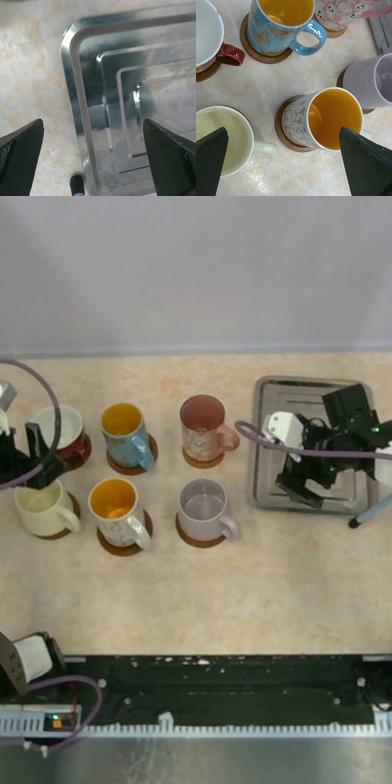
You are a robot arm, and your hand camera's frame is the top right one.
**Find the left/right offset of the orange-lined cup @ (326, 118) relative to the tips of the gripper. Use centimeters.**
right by 7.7 centimeters

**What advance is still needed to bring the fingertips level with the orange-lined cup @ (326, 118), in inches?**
5.1 inches

